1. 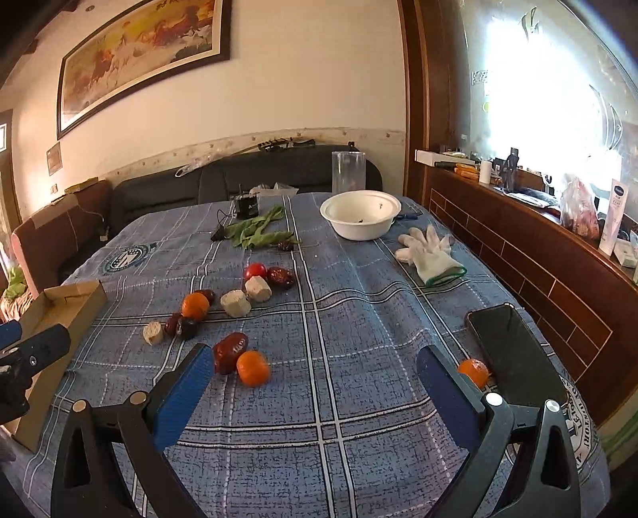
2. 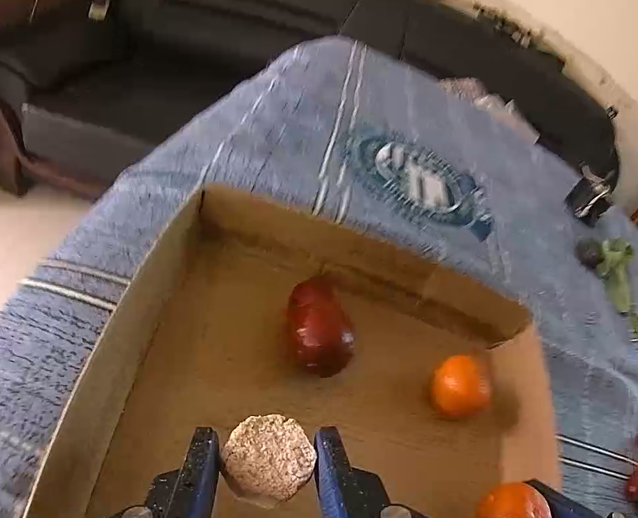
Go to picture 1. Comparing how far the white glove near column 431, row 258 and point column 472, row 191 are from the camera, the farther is point column 472, row 191.
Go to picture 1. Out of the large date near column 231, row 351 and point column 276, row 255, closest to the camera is the large date near column 231, row 351.
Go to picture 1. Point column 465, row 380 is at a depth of 7.1 cm.
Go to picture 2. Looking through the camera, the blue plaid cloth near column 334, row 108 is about 38.1 cm away.
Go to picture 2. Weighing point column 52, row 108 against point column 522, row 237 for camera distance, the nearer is point column 522, row 237.
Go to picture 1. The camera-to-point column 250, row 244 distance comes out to 41.4 cm.
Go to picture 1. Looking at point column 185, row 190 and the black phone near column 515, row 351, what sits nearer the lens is the black phone near column 515, row 351.
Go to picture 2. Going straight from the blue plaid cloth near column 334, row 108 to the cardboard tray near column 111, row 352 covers 32.5 cm.
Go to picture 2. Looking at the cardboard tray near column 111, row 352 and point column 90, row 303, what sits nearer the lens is the cardboard tray near column 111, row 352.
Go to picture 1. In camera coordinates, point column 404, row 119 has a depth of 135.3 cm.
